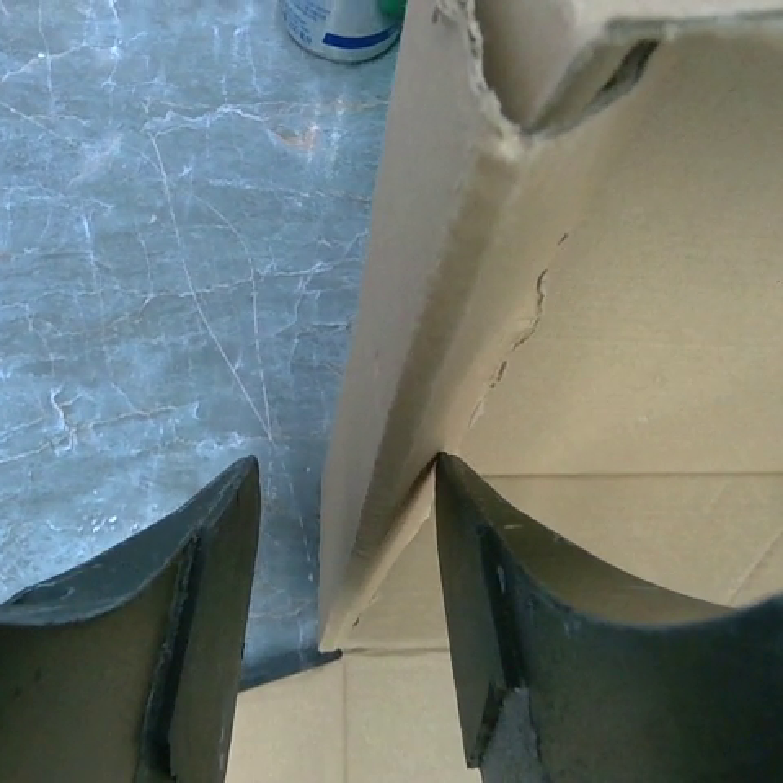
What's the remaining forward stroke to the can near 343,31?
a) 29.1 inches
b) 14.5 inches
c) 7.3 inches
c)
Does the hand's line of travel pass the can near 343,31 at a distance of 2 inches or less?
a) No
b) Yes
b)
